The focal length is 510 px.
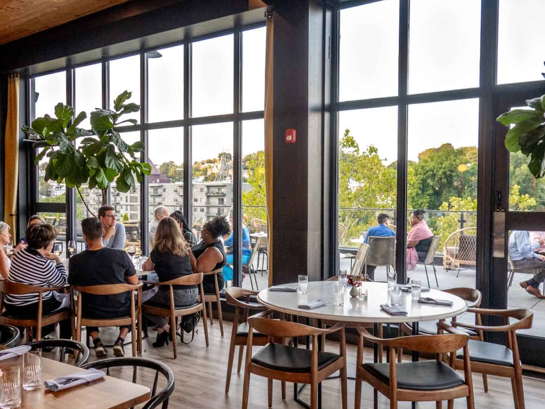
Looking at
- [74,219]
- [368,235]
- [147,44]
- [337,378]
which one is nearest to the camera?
[337,378]

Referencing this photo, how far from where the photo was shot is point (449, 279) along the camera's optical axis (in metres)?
5.07

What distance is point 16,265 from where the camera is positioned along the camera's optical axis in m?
4.21

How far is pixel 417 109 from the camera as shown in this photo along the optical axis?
5.13 meters

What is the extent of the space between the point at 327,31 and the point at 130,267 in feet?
10.5

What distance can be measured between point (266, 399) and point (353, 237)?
224 centimetres

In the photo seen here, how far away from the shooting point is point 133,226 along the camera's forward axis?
7236 mm

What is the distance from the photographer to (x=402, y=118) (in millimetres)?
5171

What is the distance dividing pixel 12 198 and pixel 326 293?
6.61m

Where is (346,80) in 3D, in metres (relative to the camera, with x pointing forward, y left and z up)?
(5.53, -0.78, 1.31)

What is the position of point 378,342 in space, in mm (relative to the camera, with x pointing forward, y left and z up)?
(3032, -618, -810)

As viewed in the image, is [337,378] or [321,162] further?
[321,162]

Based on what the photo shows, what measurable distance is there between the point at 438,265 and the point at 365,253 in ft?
2.35

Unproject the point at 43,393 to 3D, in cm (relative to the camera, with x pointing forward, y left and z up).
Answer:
(197, 91, -75)

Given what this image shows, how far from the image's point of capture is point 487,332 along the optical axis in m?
4.70

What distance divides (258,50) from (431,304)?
12.6ft

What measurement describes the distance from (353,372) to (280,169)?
2168mm

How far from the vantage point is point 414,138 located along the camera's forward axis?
5147mm

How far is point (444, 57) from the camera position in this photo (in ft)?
16.4

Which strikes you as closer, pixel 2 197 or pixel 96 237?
pixel 96 237

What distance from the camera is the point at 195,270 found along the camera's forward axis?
5.32 meters

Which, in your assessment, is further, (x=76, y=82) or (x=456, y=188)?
(x=76, y=82)

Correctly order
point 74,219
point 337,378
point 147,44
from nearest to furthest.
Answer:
point 337,378 < point 147,44 < point 74,219
